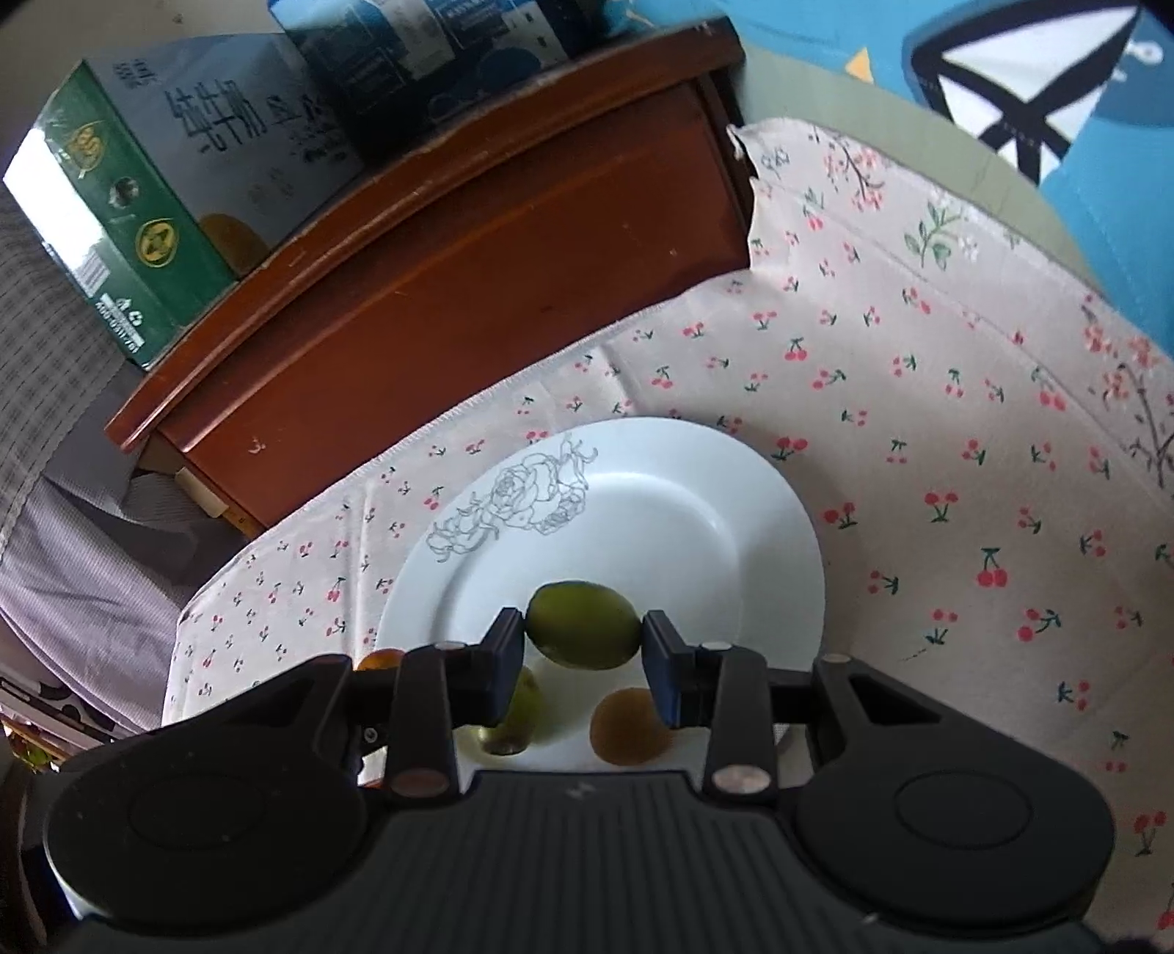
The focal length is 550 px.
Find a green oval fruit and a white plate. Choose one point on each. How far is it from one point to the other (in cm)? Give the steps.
Green oval fruit: pixel (580, 624), depth: about 13.7 cm
White plate: pixel (662, 511), depth: about 23.9 cm
Gap in the image plane: about 4.4 cm
Depth gap = 23.9 - 13.7 = 10.2 cm
Distance = sqrt(gap in the image plane^2 + depth gap^2) = sqrt(4.4^2 + 10.2^2) = 11.1 cm
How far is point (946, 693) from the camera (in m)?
0.14
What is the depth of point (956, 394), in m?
0.20
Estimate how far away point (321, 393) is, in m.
0.33
